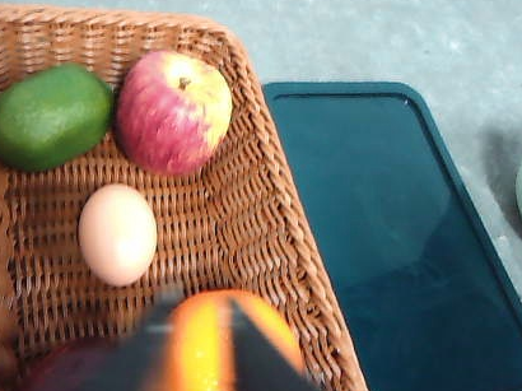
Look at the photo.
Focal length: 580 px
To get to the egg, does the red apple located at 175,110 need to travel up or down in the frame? Down
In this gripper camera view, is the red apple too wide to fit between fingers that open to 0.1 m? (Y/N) N
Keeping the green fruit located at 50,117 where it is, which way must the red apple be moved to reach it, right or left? Left
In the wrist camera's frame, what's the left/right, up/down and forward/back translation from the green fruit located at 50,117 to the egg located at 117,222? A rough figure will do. Right: 0.04 m, down: 0.06 m, back: 0.00 m
